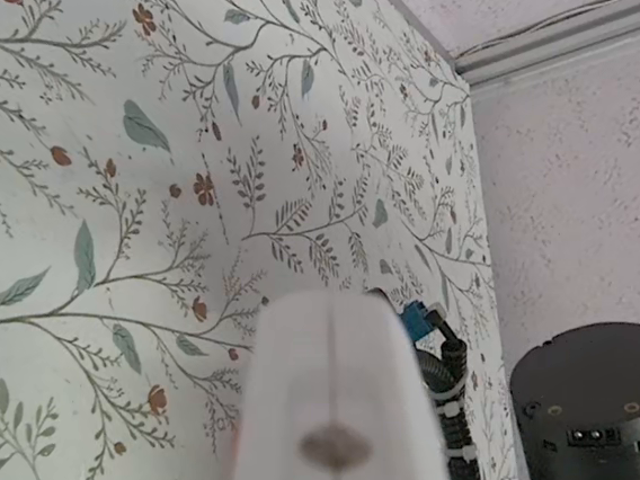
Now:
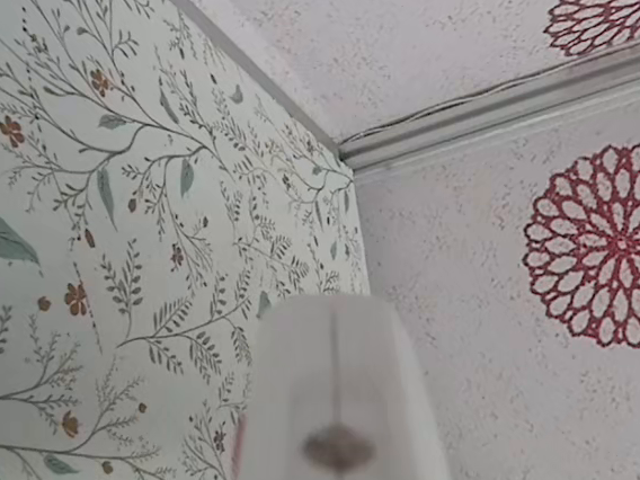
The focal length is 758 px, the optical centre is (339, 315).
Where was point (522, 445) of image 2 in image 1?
hidden
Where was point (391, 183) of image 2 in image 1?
[509, 98]
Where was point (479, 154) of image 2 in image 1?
[604, 66]
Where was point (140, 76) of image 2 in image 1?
out of view
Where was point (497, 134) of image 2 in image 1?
[625, 44]
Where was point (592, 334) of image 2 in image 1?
out of view
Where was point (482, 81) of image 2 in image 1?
out of view
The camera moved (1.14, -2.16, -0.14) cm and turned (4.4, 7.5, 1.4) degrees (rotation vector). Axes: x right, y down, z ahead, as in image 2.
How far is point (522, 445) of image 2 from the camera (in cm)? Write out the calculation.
Match in image 1: hidden, so can't triangulate
Depth ≈ 83.2 cm
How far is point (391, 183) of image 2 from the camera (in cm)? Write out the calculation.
Match in image 1: (509, 98)
Lens distortion: small, but non-square pixels can throw off triangulation
Depth ≈ 93.1 cm
